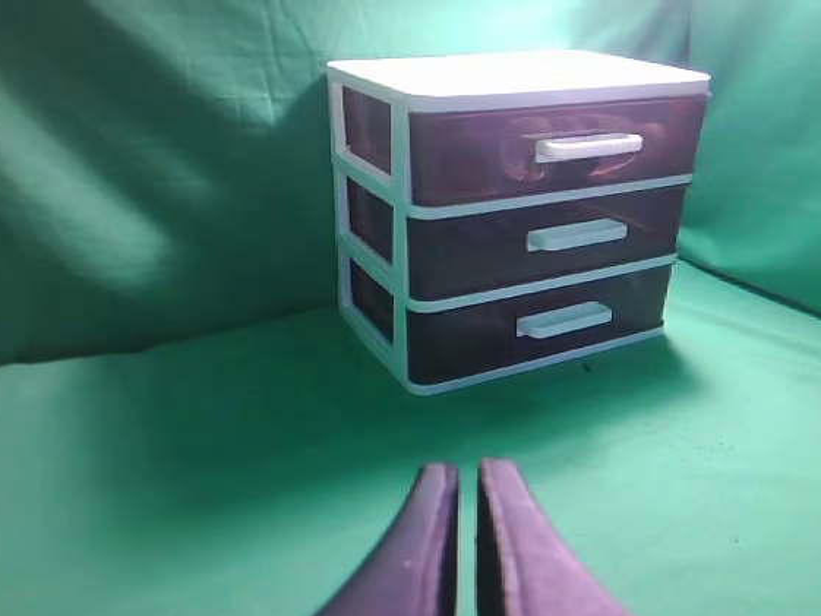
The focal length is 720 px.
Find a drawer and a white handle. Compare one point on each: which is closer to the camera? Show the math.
Drawer: pixel (469, 157), depth ≈ 63.3 cm
White handle: pixel (543, 325), depth ≈ 73.3 cm
Compare the depths: 63.3 < 73.3
Closer: drawer
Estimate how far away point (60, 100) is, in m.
0.67
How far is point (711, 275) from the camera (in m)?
1.02
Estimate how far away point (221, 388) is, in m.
0.70
